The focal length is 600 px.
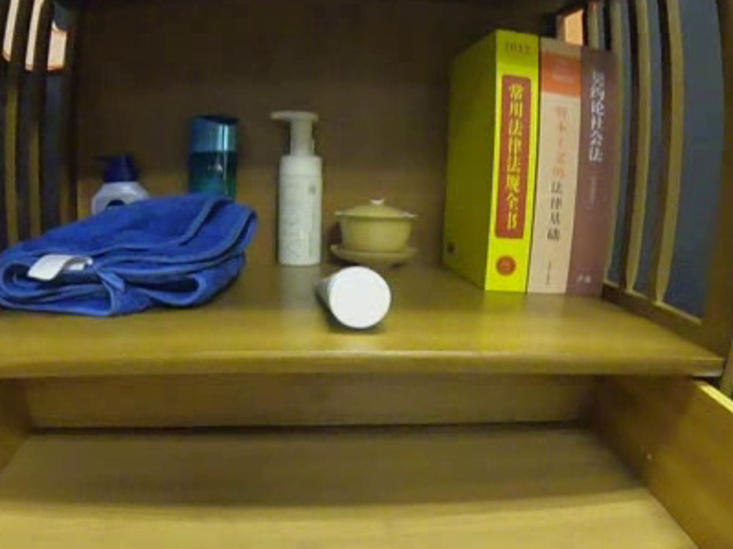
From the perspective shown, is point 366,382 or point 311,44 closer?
point 366,382

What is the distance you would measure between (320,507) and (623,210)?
0.440m

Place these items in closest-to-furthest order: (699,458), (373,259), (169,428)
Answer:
1. (699,458)
2. (169,428)
3. (373,259)

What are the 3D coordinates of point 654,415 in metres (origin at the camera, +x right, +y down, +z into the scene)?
(0.222, 0.112, 0.412)

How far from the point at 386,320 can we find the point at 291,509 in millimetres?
167

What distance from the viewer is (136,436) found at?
0.471 m

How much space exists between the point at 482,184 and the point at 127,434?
1.357ft

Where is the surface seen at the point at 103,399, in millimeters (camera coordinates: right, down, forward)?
(-227, 113, 474)

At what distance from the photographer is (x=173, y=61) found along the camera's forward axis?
2.066ft

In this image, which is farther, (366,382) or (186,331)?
(366,382)

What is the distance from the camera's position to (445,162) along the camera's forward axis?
0.691 m

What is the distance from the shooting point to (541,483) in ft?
1.354

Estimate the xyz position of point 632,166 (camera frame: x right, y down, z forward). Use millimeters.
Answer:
(240, -128, 515)

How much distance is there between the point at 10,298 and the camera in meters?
0.433

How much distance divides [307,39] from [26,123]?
1.042 feet

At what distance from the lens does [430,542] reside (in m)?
0.342

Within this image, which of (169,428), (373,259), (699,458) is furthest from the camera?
(373,259)

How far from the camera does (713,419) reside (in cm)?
34.0

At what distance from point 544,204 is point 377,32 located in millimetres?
313

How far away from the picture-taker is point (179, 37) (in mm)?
626

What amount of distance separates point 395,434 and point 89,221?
34.0 cm

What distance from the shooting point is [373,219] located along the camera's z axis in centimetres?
61.3
